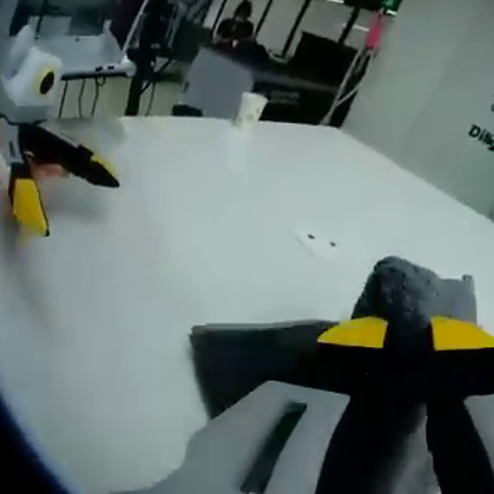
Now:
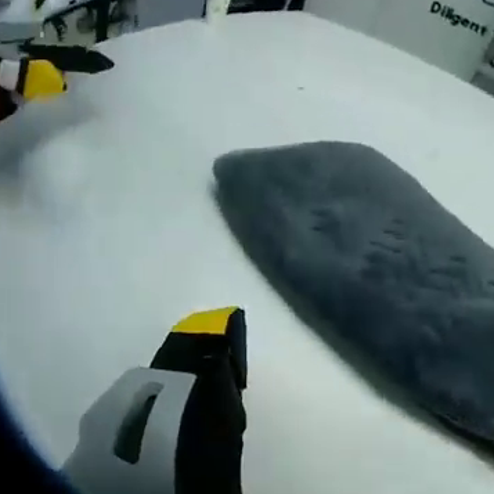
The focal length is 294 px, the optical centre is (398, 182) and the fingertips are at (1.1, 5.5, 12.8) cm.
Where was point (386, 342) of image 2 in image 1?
out of view
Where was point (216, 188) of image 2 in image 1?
[192, 353]
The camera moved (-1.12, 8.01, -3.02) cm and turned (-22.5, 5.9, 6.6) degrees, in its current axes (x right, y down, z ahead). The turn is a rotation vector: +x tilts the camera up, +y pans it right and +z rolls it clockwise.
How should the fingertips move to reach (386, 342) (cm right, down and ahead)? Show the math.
Match in image 1: out of view, so can't triangulate
Depth by eye ≈ 16.4 cm
Right of the camera ≈ -0.7 cm
Down from the camera ≈ 10.0 cm
From the fingertips = (right, down, depth) − fingertips = (-0.7, 10.0, 16.4) − (1.1, 5.5, 12.8) = (-1.8, 4.5, 3.6) cm
Between the fingers? no
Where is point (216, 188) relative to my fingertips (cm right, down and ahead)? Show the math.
Match in image 1: (192, 353)
Lens distortion: too large to triangulate
Depth by eye ≈ 22.5 cm
Right of the camera ≈ -16.2 cm
Down from the camera ≈ 0.6 cm
From the fingertips = (right, down, depth) − fingertips = (-16.2, 0.6, 22.5) − (1.1, 5.5, 12.8) = (-17.3, -4.9, 9.7) cm
Between the fingers? no
